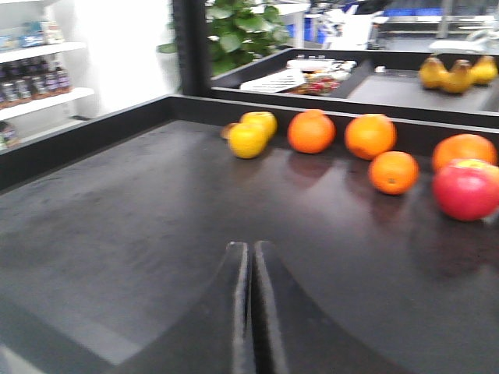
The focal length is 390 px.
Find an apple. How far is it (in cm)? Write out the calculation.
Position in the image: (466, 183)
Edge pixels: (465, 159), (465, 220)
Size in the image = 220 - 159 = 61 px
Real size ≈ 9.4 cm
Distance from the camera = focal length * real size / size in the image = 390 * 9.4 / 61 = 60.1 cm
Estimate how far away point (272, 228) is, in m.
0.61
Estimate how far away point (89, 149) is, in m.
0.92
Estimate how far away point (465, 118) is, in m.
0.85
